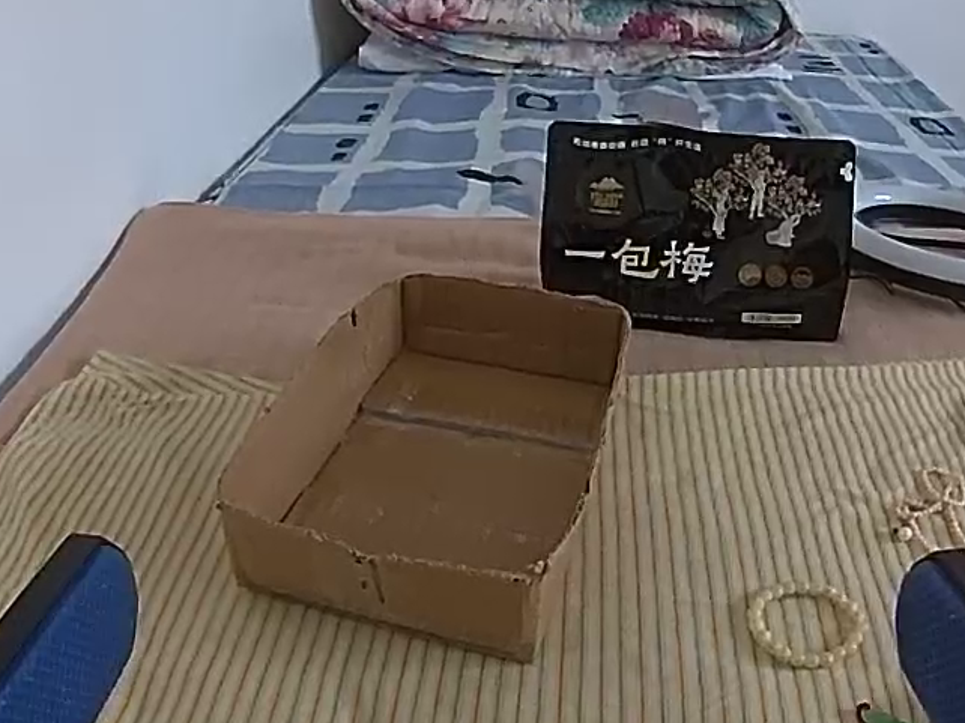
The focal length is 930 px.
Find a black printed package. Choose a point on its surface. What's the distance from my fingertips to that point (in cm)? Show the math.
Where the fingertips would meet: at (504, 527), depth ~ 13.1 cm
Black printed package: at (699, 230), depth ~ 68.6 cm
Ahead = object depth - fingertip depth = 68.6 - 13.1 = 55.5 cm
Right of the fingertips ~ 14.6 cm
Down from the fingertips ~ -7.6 cm
Distance = sqrt(ahead**2 + right**2 + down**2) = sqrt(55.5**2 + 14.6**2 + (-7.6)**2) = 57.9 cm
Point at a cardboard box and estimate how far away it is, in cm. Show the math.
Location: (415, 481)
Opposite edges: (271, 405), (588, 488)
Size in the image = sqrt((588 - 271)**2 + (488 - 405)**2) = 328 px
Physical size ~ 18.9 cm
Depth = focal length * physical size / size in the image = 930 * 18.9 / 328 = 53.6 cm
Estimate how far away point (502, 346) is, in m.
0.640
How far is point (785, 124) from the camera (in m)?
1.226
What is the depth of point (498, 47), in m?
1.410
